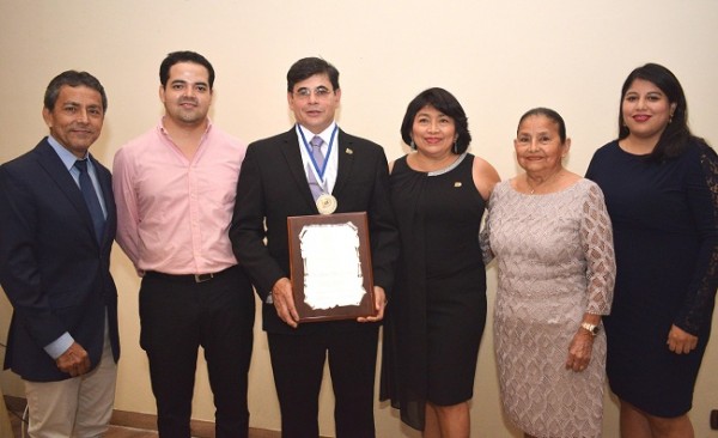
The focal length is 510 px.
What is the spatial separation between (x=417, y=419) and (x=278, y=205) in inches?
45.0

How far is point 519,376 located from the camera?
2174 mm

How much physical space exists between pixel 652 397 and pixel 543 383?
1.54ft

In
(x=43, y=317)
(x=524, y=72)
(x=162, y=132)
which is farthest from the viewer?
(x=524, y=72)

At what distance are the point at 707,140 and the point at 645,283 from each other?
3.34 ft

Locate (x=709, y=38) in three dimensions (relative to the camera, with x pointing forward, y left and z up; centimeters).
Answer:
(254, -173, 89)

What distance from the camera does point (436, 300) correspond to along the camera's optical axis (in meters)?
2.26

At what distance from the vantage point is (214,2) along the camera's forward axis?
317 centimetres

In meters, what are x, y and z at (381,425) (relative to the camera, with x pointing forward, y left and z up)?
(3.21, -0.14, -1.29)

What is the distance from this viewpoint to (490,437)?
3066 mm

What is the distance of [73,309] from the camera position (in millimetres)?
2041

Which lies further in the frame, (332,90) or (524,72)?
(524,72)

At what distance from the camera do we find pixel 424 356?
2271mm

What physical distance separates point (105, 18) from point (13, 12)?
75 cm

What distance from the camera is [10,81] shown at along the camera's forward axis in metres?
3.63

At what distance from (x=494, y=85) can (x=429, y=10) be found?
560mm

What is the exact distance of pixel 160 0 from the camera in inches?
129

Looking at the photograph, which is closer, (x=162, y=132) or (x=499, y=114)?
(x=162, y=132)

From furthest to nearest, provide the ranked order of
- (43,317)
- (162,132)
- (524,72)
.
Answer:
(524,72) → (162,132) → (43,317)

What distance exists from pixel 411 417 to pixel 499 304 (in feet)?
2.15

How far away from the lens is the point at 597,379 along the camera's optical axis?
6.86 feet

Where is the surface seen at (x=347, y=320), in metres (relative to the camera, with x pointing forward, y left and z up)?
(2.16, 0.05, -0.42)

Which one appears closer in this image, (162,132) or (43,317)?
(43,317)
